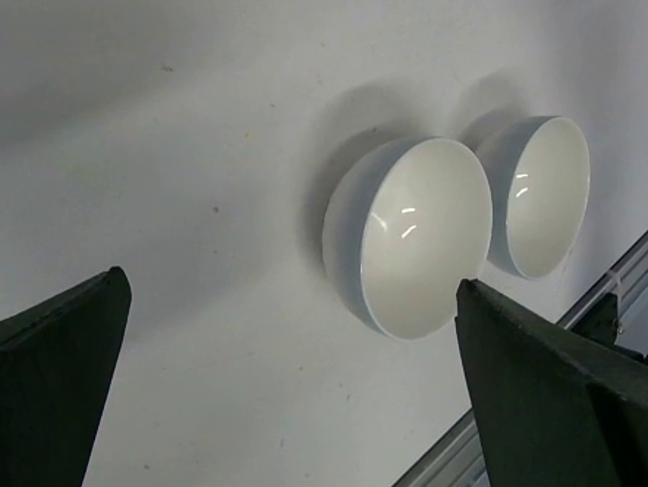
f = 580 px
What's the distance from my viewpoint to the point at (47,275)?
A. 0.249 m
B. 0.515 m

A

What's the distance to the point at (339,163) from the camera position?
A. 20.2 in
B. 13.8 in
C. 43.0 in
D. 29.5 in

B

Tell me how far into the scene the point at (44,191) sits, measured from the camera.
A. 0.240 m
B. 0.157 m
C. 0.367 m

A

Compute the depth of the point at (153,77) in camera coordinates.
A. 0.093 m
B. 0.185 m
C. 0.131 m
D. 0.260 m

D

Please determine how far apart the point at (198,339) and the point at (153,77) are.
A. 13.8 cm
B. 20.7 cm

A

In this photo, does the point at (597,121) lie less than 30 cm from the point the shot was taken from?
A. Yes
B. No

B

